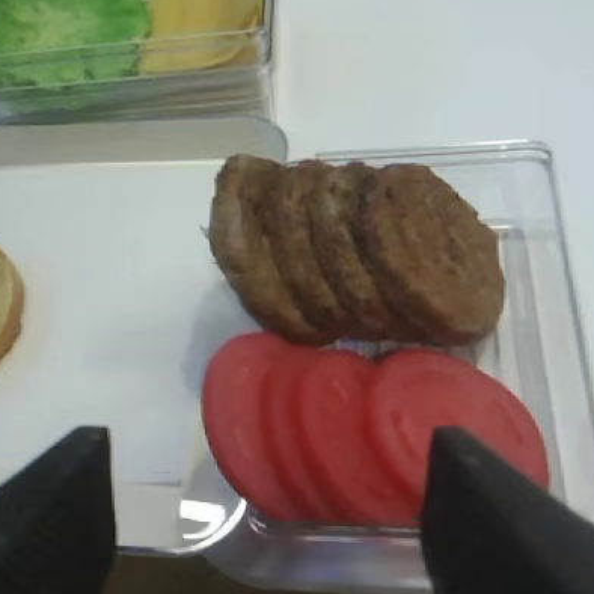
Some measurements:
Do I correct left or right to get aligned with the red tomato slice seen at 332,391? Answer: right
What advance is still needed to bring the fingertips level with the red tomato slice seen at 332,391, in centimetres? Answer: 16.4
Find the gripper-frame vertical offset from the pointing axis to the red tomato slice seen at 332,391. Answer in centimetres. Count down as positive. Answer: 6.5
